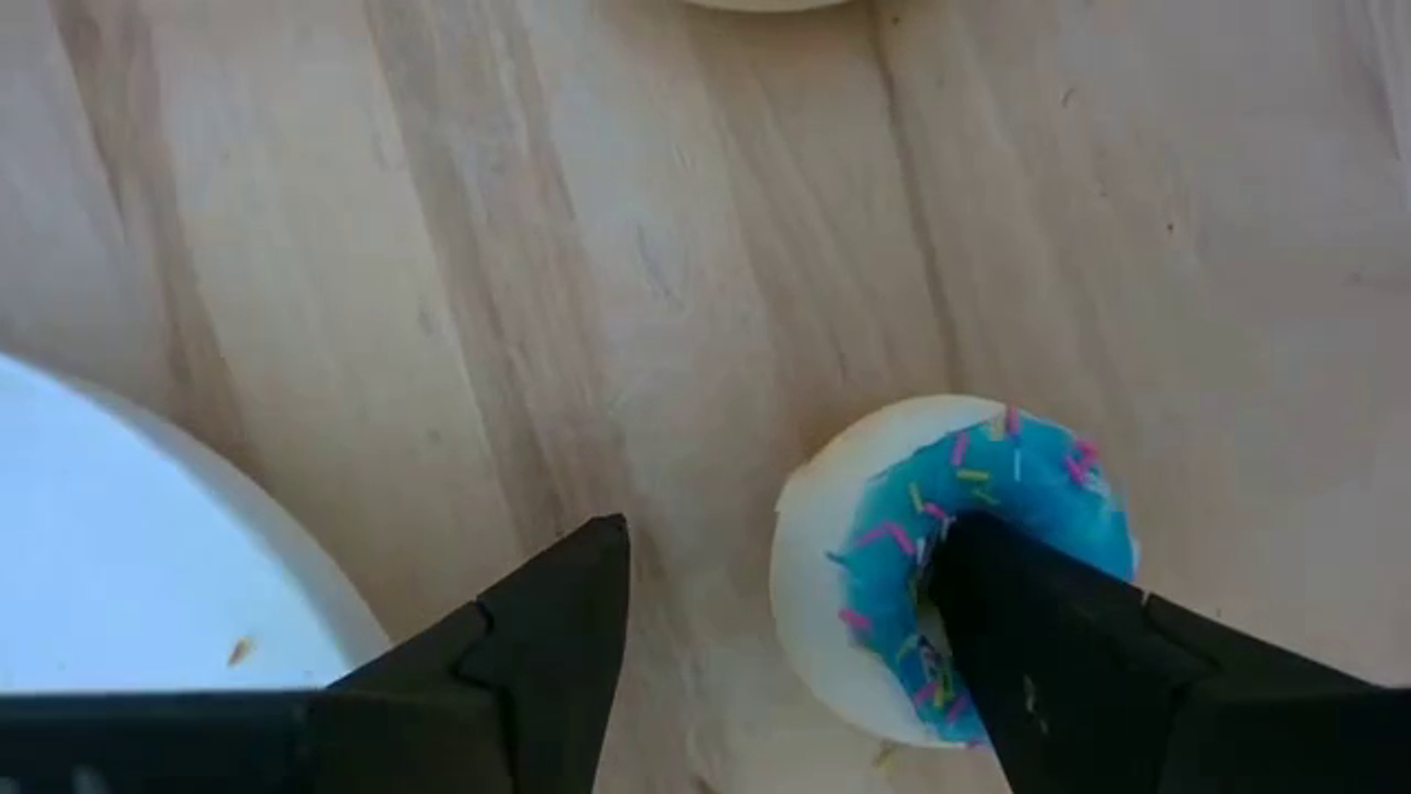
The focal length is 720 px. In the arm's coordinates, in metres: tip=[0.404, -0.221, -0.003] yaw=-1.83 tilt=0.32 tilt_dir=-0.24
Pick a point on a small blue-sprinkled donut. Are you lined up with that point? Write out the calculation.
Small blue-sprinkled donut: at (968, 477)
Where the gripper would land: (777, 529)
Error right in the picture: about 0.023 m
Error up in the picture: about 0.009 m
Picture right, in the arm's axes = (cos(yaw), sin(yaw)) = (cos(-1.83), sin(-1.83)) = (-0.256, -0.967)
Picture up, in the arm's axes = (-sin(yaw), cos(yaw)) = (0.967, -0.256)
Move = error right * picture right + error up * picture up = 0.023 * (-0.256, -0.967) + 0.009 * (0.967, -0.256) = (0.003, -0.025) m
Goal = tip + move = (0.404, -0.221) + (0.003, -0.025) = (0.407, -0.246) m
Length of the move = sqrt(0.003^2 + (-0.025)^2) = 0.025 m
Lined up (within 0.02 m)? 0.025 >= 0.02, so no
